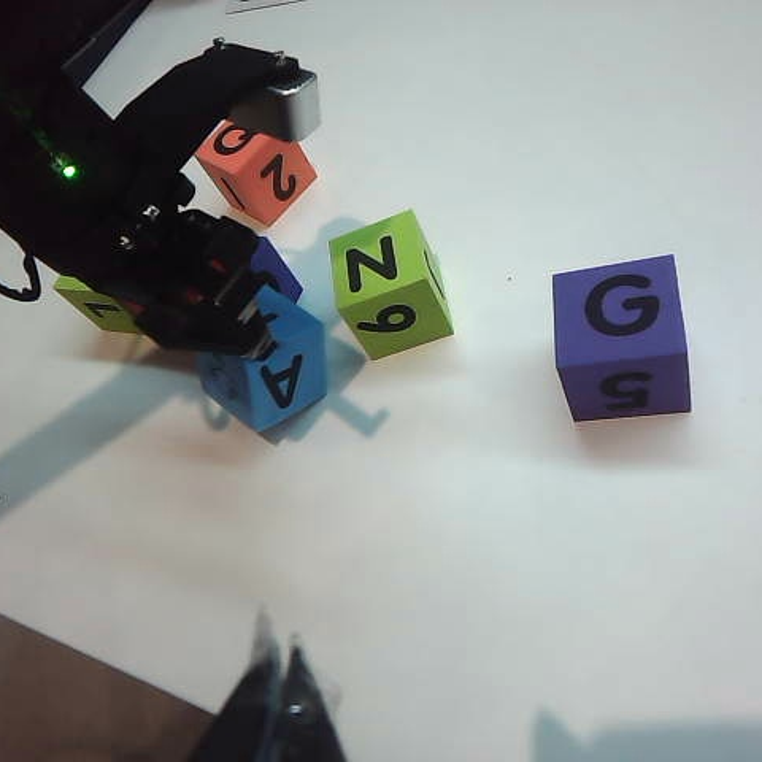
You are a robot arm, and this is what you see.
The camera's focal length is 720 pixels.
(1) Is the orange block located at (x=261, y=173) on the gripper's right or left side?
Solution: Left.
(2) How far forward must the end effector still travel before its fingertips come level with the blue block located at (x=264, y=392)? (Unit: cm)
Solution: 24.7 cm or so.
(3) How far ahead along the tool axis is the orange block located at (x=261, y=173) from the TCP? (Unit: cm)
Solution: About 41.7 cm along the axis.
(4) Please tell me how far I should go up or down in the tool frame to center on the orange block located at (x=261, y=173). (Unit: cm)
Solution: For the arm to point straight at the orange block located at (x=261, y=173), its up/down shift in the end effector's frame is 5.3 cm down.
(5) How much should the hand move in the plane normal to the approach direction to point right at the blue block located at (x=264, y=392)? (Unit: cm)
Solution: Aligning the claw with the blue block located at (x=264, y=392) in the tool frame takes 3.9 cm to the left and 11.7 cm down.
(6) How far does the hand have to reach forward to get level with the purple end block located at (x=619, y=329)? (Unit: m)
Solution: 0.207 m.
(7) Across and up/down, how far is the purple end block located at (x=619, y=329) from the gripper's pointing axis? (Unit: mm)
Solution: To line the gripper up with the purple end block located at (x=619, y=329) in its own frame, it should move 117 mm to the right and 58 mm down.
